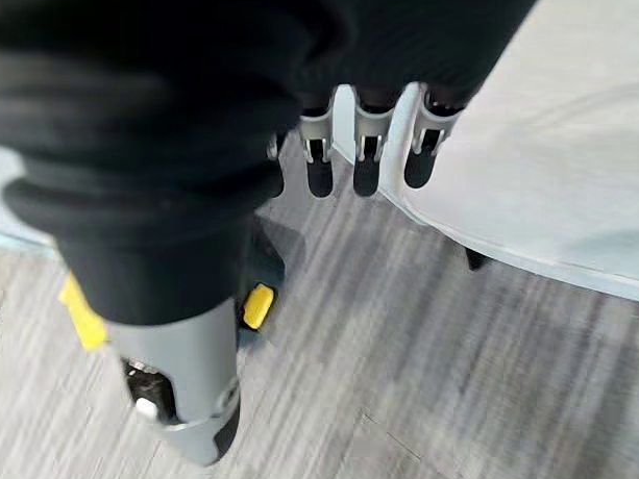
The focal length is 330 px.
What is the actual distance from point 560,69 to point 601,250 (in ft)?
0.522

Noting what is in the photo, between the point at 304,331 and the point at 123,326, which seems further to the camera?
the point at 304,331

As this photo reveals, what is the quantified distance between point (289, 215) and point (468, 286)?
54.5 cm

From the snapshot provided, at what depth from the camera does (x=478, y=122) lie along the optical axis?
0.332 metres

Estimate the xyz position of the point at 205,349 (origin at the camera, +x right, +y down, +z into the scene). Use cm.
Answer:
(-2.3, 2.2, 6.4)

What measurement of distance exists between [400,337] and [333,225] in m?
0.345

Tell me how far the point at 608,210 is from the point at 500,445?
43.9 centimetres

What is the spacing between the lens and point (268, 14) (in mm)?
49

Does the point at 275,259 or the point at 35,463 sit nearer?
the point at 275,259

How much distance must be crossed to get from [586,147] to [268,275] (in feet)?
2.392

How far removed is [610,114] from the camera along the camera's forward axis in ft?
0.869

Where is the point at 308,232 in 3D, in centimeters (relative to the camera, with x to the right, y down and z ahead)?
(-3.3, -1.8, 91.6)

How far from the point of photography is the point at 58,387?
140.4 cm

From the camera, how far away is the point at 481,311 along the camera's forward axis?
60.6 centimetres

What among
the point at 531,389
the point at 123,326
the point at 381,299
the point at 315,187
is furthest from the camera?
the point at 381,299

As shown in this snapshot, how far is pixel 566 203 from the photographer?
278mm

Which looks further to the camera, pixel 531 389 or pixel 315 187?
pixel 531 389

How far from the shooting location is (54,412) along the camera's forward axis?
4.416 feet

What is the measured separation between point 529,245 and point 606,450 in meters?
0.378

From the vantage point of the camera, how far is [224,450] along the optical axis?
0.088 m

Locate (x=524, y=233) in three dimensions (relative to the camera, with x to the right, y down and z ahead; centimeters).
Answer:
(19.2, -0.5, 31.5)

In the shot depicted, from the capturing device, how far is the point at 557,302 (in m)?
0.551

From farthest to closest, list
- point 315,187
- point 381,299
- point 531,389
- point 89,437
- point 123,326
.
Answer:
point 89,437 → point 381,299 → point 531,389 → point 315,187 → point 123,326
